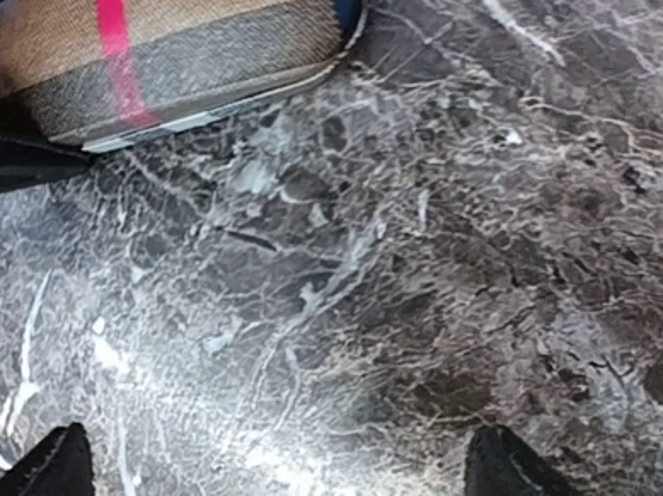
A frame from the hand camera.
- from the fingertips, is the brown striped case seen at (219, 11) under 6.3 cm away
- no
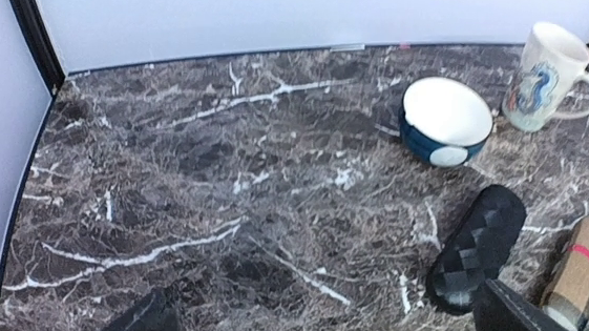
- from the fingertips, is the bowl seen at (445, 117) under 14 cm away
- no
